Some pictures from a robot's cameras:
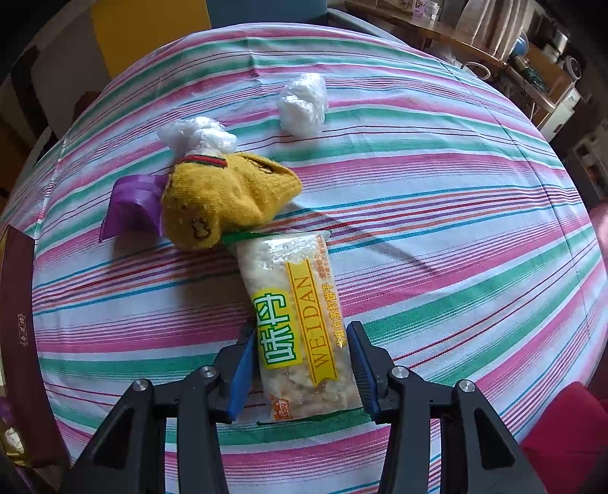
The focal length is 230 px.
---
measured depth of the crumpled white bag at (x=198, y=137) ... 14 cm
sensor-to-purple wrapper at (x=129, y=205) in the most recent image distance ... 12 cm
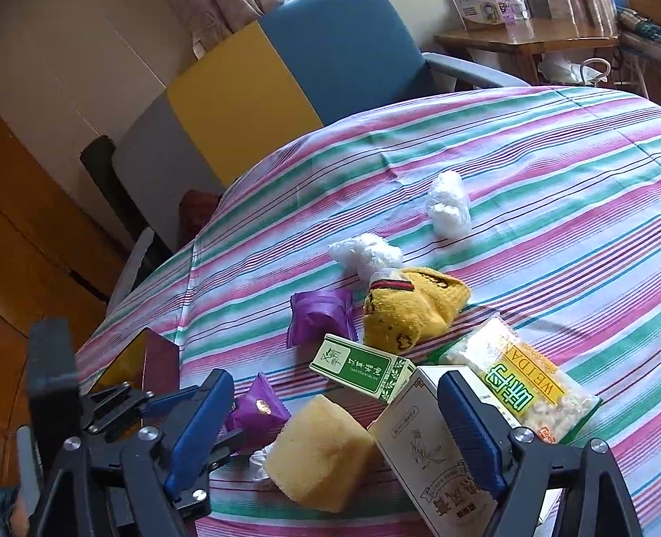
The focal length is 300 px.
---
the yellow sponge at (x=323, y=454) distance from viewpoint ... 13 cm
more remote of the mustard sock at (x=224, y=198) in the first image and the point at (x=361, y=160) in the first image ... the point at (x=361, y=160) in the first image
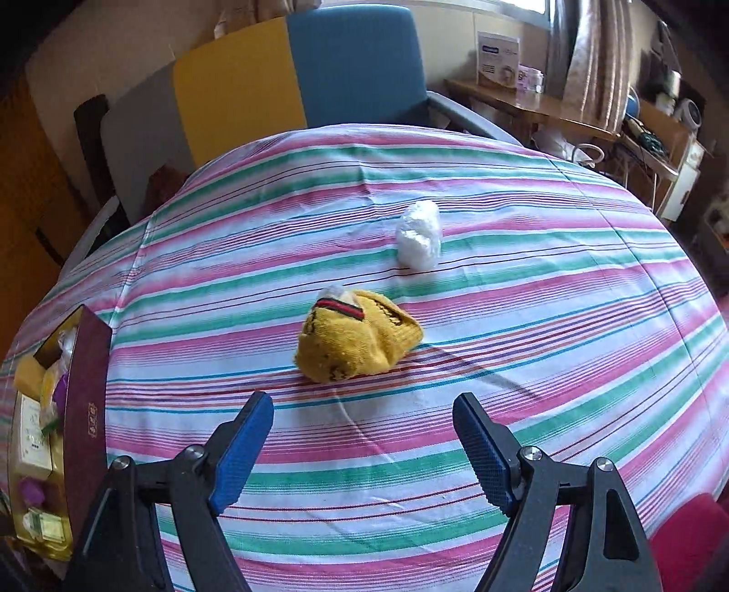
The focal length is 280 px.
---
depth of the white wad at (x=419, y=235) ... 22 cm
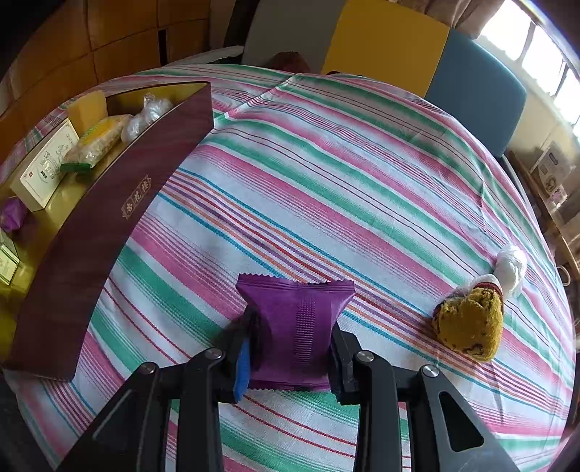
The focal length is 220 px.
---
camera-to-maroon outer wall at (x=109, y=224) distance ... 10 cm
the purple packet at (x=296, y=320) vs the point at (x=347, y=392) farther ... the purple packet at (x=296, y=320)
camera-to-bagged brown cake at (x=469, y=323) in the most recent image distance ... 10 cm
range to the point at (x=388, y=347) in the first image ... 12 cm
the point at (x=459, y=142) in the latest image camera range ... 22 cm
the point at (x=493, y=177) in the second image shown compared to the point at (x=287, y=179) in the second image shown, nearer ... the point at (x=493, y=177) in the second image shown
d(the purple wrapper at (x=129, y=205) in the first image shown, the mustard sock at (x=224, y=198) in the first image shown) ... 8 cm
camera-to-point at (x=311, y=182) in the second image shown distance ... 39 cm
